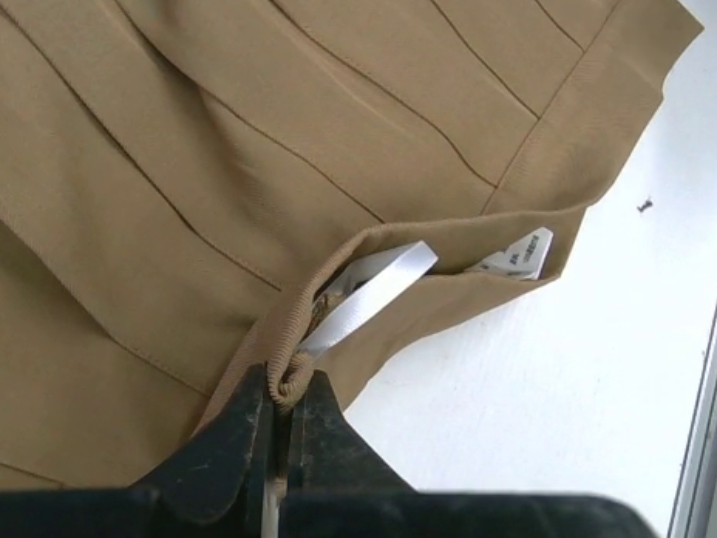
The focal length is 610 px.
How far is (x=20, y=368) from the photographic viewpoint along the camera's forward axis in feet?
0.59

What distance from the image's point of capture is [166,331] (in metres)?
0.20

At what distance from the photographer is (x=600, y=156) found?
30.6 centimetres

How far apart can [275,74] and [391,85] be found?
2.05 inches

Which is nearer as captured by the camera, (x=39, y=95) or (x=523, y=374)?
(x=39, y=95)

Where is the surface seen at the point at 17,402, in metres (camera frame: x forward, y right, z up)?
(0.178, -0.106, -0.042)

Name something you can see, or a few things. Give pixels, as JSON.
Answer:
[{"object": "white label", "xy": [371, 286]}]

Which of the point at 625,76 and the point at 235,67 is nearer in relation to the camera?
the point at 235,67

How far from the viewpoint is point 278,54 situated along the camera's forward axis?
223 millimetres

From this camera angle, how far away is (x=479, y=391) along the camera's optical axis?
27.7 cm

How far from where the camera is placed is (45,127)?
7.27 inches

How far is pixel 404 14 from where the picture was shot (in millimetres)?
257

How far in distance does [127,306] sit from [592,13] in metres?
0.26

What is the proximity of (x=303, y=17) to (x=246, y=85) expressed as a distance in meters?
0.04

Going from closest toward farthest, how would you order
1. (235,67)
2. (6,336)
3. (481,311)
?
(6,336) → (235,67) → (481,311)

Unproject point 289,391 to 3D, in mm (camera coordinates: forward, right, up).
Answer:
(119, -14, -25)

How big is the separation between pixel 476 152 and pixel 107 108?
0.494 feet

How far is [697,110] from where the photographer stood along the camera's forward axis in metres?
0.37
